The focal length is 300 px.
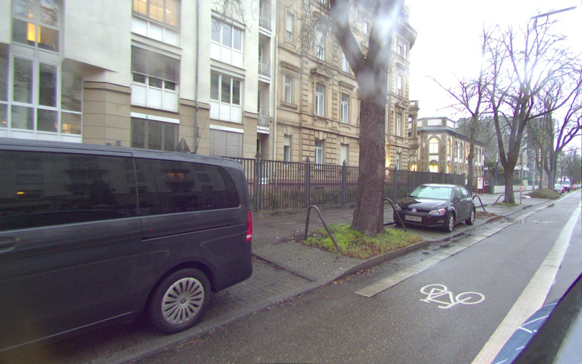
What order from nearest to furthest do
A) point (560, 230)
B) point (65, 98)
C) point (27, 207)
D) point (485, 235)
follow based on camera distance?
1. point (27, 207)
2. point (485, 235)
3. point (560, 230)
4. point (65, 98)

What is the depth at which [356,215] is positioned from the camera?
290 inches

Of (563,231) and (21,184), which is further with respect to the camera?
(563,231)

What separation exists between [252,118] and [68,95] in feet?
29.0

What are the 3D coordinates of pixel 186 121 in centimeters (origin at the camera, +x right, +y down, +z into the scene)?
(-484, -266, 1454)

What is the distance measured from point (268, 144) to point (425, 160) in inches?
1167

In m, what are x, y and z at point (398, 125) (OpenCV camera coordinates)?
(11.05, -5.09, 29.92)

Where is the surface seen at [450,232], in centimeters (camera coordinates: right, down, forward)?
(490, 156, 901)

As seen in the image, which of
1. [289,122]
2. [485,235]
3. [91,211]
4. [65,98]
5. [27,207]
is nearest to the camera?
[27,207]

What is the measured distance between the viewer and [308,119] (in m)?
20.6

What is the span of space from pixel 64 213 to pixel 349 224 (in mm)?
7029

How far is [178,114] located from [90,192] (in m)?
12.6

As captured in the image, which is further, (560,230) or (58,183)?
(560,230)

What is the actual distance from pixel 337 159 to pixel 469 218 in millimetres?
12781

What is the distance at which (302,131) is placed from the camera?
20124mm

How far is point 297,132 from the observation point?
20.1 meters

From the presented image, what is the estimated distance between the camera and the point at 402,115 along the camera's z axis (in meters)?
30.6

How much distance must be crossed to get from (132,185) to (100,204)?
0.30 m

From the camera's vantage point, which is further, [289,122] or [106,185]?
[289,122]

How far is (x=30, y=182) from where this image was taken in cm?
230

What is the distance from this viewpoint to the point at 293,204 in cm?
1206

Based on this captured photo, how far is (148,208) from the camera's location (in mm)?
2881

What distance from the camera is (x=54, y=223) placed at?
7.86 ft
